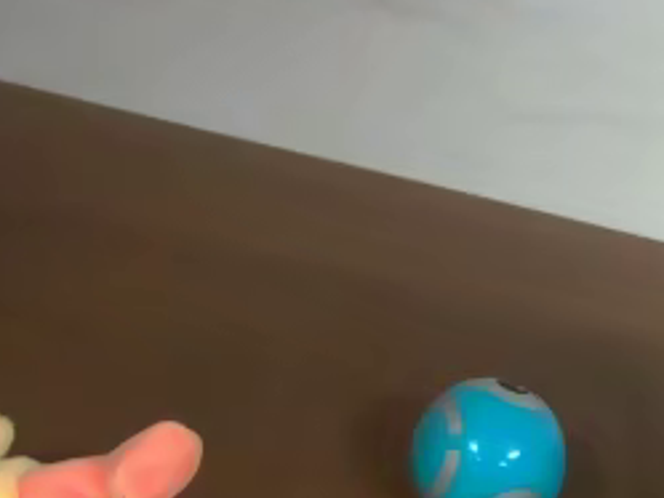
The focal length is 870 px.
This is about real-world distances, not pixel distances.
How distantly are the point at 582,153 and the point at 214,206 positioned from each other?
0.810 ft

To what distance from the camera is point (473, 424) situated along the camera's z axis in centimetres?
30.4

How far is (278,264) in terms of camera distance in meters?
0.494

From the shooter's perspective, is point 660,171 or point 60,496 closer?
point 60,496

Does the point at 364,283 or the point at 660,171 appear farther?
the point at 660,171

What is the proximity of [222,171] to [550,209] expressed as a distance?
0.737ft

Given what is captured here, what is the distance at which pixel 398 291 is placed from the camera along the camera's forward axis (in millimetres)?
487

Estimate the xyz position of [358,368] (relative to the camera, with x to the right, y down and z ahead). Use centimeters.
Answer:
(1.4, 5.8, 41.8)

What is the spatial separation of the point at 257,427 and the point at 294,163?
279 millimetres

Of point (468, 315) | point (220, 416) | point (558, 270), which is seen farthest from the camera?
point (558, 270)

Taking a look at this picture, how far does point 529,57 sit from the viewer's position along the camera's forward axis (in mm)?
570

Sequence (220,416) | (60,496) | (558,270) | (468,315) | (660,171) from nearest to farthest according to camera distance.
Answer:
(60,496) < (220,416) < (468,315) < (558,270) < (660,171)

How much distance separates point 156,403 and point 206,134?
0.299 meters

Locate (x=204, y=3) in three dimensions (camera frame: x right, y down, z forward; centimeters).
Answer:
(-7.9, -15.8, 61.1)

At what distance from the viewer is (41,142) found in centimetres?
58.8

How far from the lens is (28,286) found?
1.460 ft

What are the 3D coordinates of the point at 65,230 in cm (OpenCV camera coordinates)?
(-13.7, -0.8, 49.8)

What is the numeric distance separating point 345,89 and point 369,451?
31.2 centimetres

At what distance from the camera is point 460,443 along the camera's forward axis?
303mm

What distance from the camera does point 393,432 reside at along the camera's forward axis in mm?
379

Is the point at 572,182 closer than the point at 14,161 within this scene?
No

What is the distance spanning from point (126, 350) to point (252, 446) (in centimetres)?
8.3

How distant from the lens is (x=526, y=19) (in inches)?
22.11
